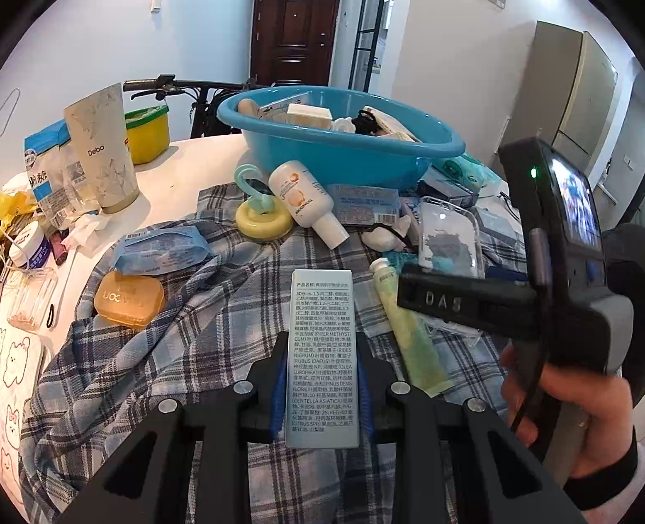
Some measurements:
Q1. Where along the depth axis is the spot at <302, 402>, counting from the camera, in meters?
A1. ~0.087 meters

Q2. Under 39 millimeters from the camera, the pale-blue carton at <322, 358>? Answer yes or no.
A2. no

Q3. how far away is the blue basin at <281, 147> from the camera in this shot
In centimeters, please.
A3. ~24.2 centimeters

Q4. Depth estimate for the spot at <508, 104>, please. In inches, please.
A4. ~46.1 inches

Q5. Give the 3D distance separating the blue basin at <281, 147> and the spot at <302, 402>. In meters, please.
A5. ~0.234 meters

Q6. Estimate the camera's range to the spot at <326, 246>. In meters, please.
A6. ~0.240 meters

